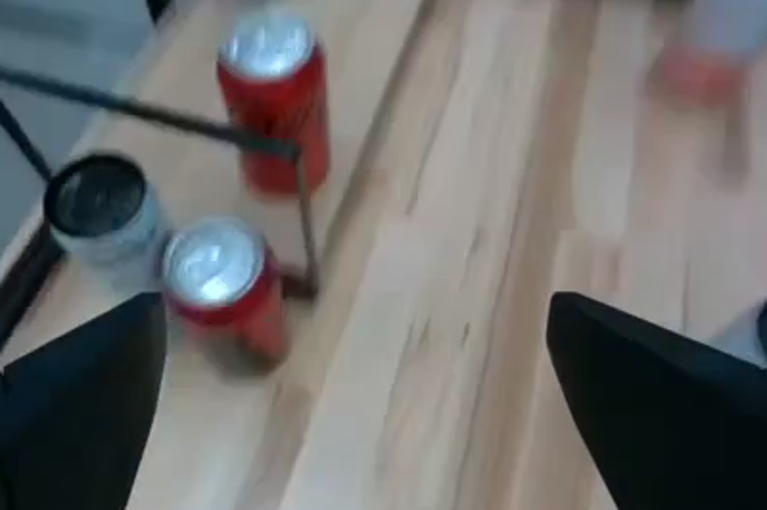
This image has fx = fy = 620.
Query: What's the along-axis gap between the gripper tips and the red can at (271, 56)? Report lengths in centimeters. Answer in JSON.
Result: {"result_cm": 27}
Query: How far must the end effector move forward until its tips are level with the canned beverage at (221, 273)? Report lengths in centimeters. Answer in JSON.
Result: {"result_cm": 20}
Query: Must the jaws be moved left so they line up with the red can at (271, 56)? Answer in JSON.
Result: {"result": true}
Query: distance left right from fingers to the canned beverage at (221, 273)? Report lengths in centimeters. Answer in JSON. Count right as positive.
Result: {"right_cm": -5}
